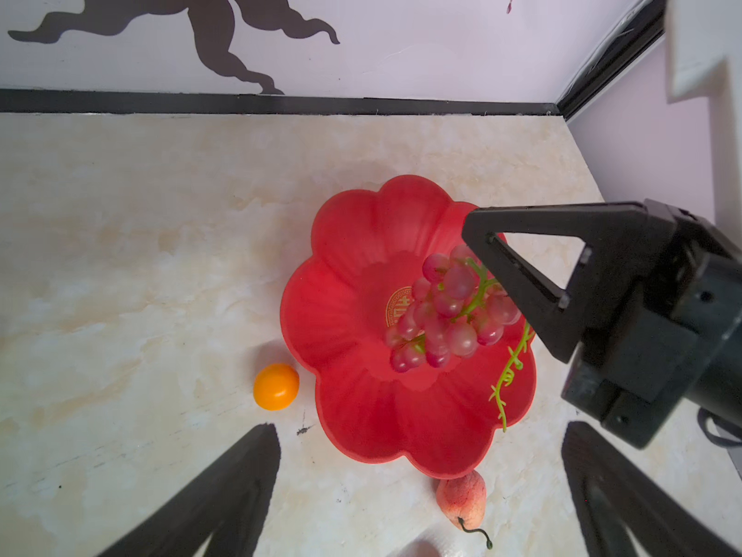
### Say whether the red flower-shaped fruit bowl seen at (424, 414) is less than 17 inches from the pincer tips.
Yes

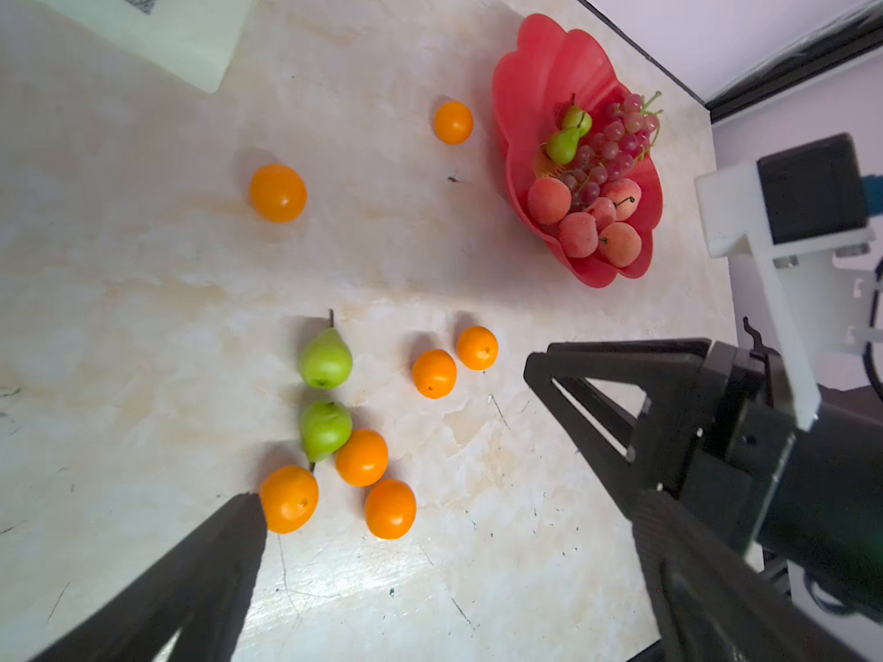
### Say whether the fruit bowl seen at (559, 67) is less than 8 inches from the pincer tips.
No

